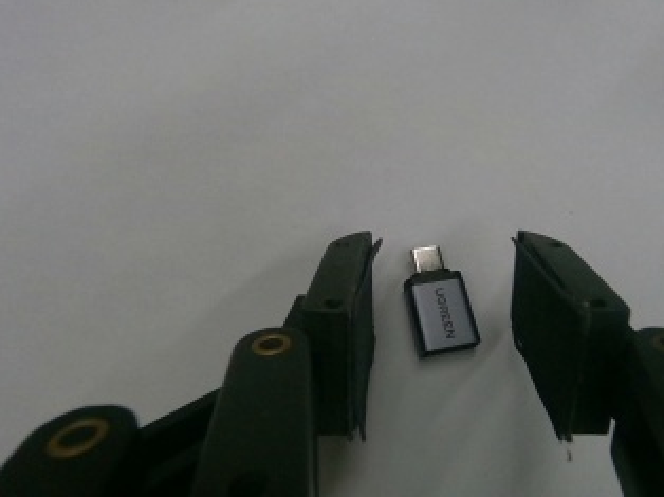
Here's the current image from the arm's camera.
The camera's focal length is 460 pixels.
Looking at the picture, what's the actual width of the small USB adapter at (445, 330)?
Close to 0.5 inches.
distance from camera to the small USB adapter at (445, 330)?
The depth is 4.2 inches.
